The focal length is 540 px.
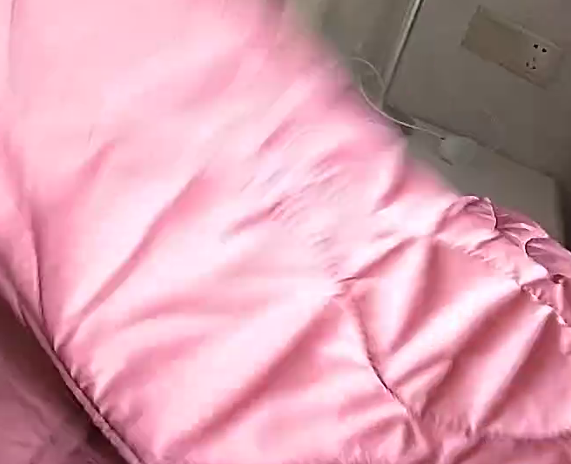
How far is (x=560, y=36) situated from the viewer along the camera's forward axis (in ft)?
2.879

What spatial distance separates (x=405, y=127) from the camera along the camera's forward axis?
0.916 m

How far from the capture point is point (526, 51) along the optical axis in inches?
36.11

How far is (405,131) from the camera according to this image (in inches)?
35.68

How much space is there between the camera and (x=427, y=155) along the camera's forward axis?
0.835 metres

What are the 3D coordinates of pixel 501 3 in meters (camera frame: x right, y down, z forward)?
(0.377, -0.458, 0.905)

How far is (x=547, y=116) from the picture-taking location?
0.940 metres

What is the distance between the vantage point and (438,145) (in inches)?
35.02

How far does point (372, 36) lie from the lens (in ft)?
3.373

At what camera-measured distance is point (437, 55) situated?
0.990 metres
